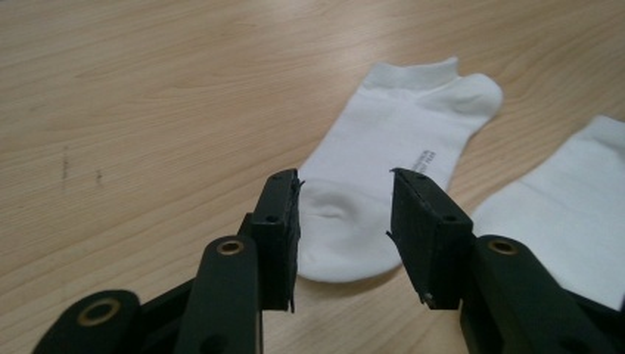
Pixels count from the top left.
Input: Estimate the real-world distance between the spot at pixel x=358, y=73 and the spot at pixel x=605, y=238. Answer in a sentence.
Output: The Euclidean distance from the spot at pixel x=358, y=73 to the spot at pixel x=605, y=238 measures 18.2cm.
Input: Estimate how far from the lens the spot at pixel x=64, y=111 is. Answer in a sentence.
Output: The depth of the spot at pixel x=64, y=111 is 23.8cm.
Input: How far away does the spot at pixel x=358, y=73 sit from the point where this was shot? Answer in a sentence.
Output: Relative to the camera, the spot at pixel x=358, y=73 sits at a depth of 24.9cm.
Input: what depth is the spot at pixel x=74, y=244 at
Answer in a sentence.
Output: The spot at pixel x=74, y=244 lies at roughly 17.6cm from the camera.
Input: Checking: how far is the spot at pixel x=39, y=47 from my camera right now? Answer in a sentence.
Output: The spot at pixel x=39, y=47 is at a depth of 28.8cm.
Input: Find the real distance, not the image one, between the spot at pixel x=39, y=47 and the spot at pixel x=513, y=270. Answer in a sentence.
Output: Between the spot at pixel x=39, y=47 and the spot at pixel x=513, y=270, the distance is 39.0cm.
